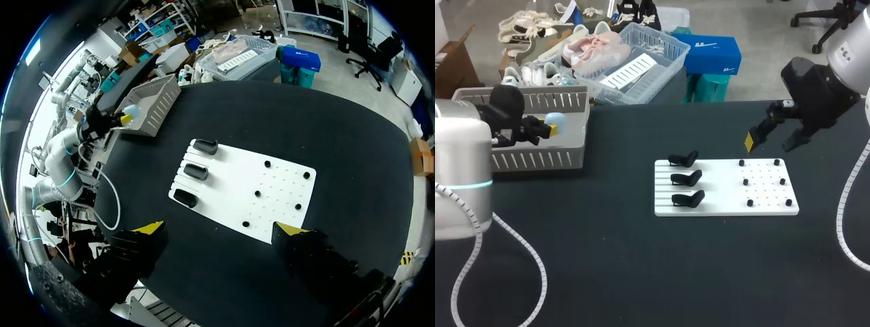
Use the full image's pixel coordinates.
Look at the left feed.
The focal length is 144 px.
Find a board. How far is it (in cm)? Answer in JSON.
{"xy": [231, 184], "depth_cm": 28.7}
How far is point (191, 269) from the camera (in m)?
0.27
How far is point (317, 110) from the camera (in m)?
0.27
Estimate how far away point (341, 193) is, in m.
0.20
